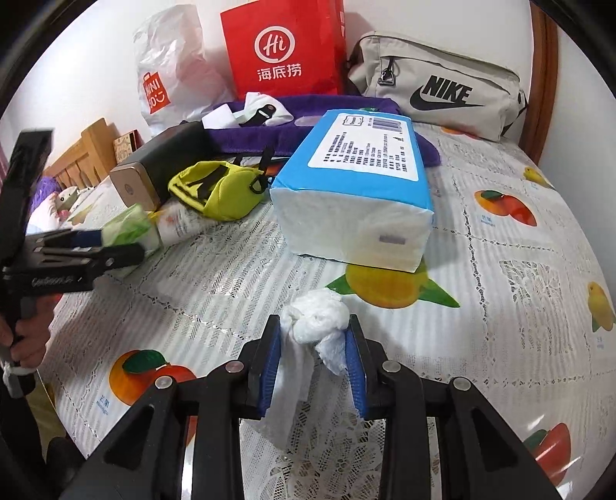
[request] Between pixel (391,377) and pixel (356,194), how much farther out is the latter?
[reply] In this image, pixel (356,194) is behind pixel (391,377) by roughly 1.7 inches.
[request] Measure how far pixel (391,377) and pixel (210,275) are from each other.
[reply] Between pixel (391,377) and pixel (210,275), the distance is 5.3 inches.
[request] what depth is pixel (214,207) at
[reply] Along the camera's viewing axis, pixel (214,207) is 6.9 inches out.
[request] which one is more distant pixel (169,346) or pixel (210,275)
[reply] Of pixel (169,346) and pixel (210,275), the one farther from the camera is pixel (210,275).
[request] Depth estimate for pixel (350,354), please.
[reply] Pixel (350,354) appears at a camera distance of 3.6 inches.
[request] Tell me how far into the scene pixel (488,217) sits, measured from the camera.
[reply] The distance from the camera to pixel (488,217) is 6.9 inches.
